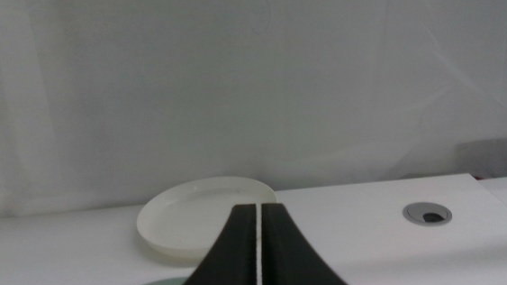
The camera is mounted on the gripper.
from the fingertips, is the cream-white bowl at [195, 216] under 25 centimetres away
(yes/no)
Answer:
No
